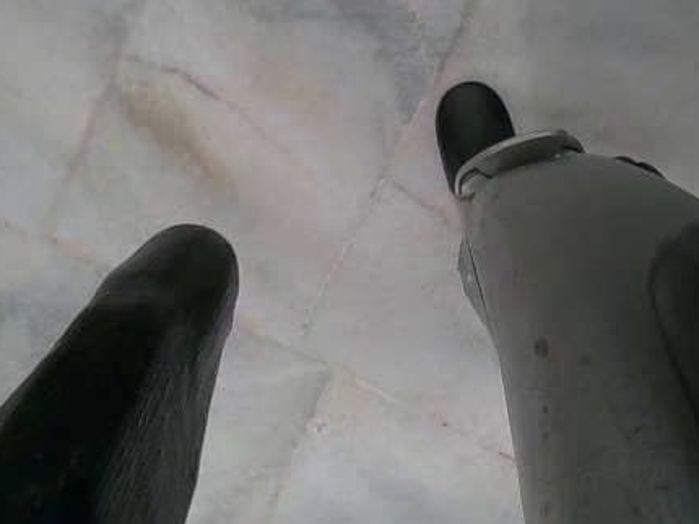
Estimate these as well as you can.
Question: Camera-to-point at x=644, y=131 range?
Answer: Its depth is about 55.9 cm.

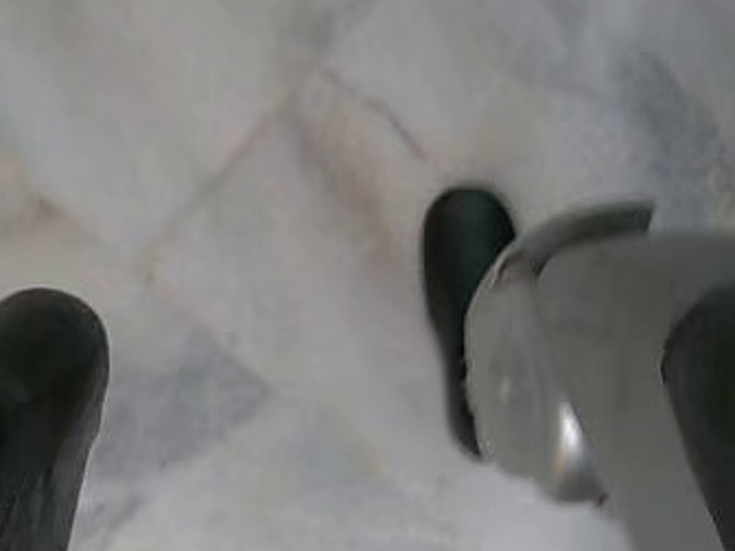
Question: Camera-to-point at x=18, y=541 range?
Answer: Its depth is about 6.9 cm.

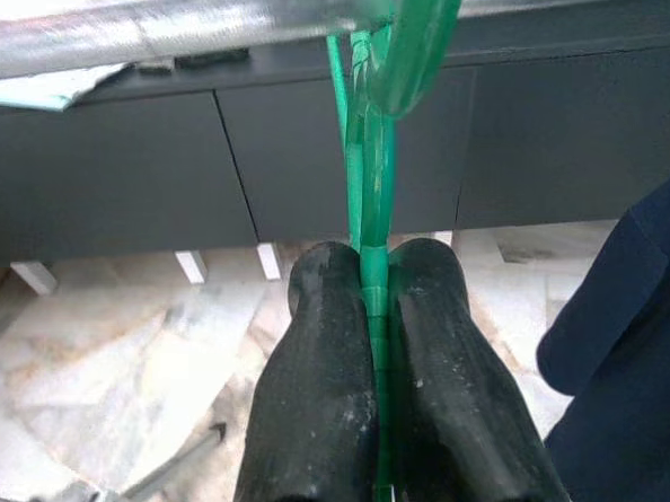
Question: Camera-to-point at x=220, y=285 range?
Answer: Its depth is about 107.0 cm.

